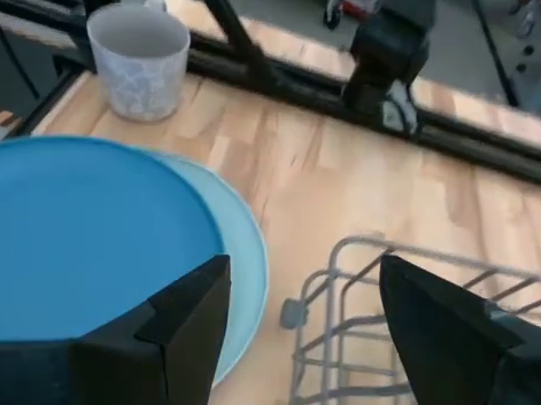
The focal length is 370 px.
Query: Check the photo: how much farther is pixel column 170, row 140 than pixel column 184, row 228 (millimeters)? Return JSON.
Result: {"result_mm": 83}
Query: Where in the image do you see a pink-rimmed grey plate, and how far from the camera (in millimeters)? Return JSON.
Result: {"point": null, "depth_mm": null}
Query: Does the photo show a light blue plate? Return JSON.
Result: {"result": true}
